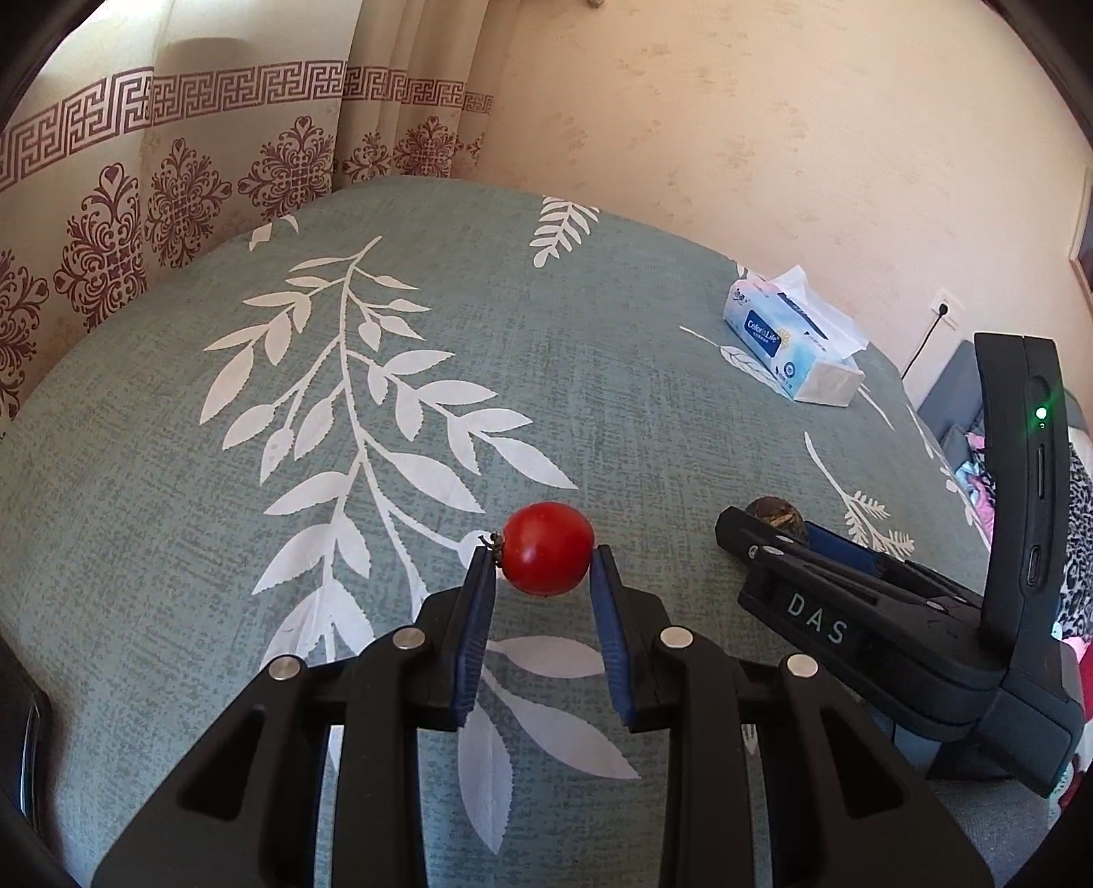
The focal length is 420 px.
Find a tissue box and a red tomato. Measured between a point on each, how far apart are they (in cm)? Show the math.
Tissue box: at (791, 343), depth ~ 28.5 cm
Red tomato: at (544, 547), depth ~ 11.3 cm
Gap across the image ~ 22.7 cm
Depth gap = 28.5 - 11.3 = 17.2 cm
Total distance = sqrt(gap across the image**2 + depth gap**2) = sqrt(22.7**2 + 17.2**2) = 28.5 cm
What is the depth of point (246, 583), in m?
0.114
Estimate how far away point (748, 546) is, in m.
0.155
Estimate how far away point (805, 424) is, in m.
0.271
